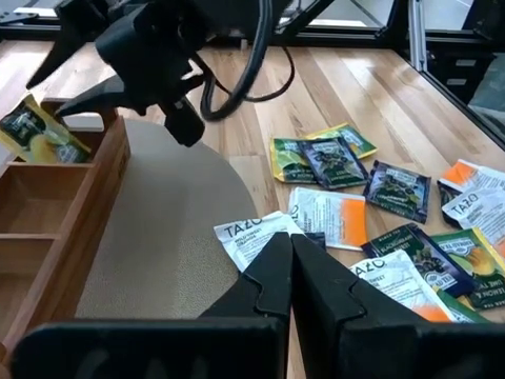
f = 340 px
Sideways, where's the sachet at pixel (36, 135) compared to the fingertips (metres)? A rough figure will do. 0.21 metres to the left
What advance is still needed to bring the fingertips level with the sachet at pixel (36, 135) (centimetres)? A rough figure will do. 20 centimetres
